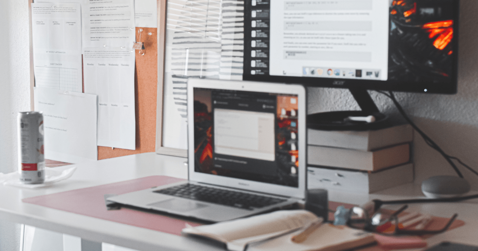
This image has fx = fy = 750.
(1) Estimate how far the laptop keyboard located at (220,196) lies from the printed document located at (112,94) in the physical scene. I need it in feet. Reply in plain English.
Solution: As the crow flies, the printed document located at (112,94) to the laptop keyboard located at (220,196) is 2.9 feet.
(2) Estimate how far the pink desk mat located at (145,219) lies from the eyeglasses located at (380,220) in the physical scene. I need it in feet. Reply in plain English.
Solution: As the crow flies, the eyeglasses located at (380,220) to the pink desk mat located at (145,219) is 1.3 feet.
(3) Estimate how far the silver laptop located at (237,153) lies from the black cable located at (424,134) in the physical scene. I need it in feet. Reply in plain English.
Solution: As the crow flies, the black cable located at (424,134) to the silver laptop located at (237,153) is 1.4 feet.
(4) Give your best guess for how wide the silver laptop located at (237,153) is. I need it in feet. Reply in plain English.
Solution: The silver laptop located at (237,153) is approximately 1.1 feet in width.
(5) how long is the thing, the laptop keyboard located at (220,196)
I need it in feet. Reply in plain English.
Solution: Taking its longest dimension, the laptop keyboard located at (220,196) measures about 0.8 feet.
